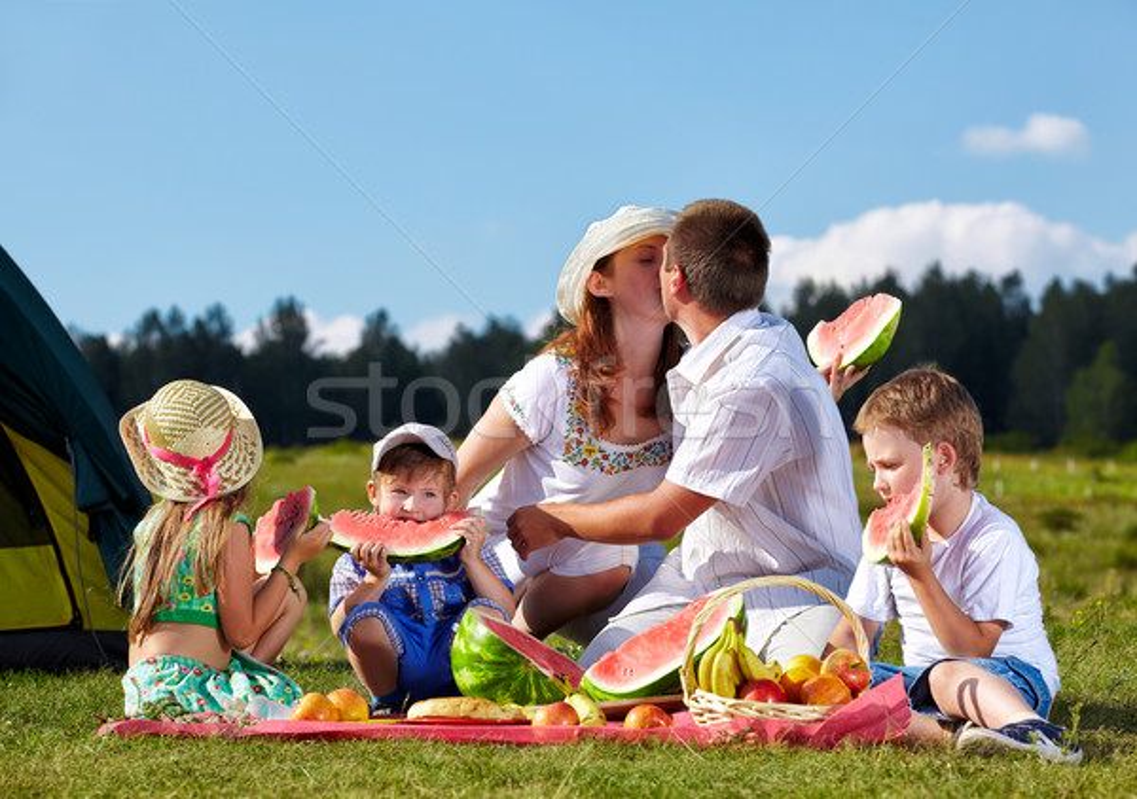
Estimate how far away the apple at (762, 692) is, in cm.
390.2
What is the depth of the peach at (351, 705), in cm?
434.4
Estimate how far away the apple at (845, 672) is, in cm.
399.0
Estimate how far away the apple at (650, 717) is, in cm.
404.3
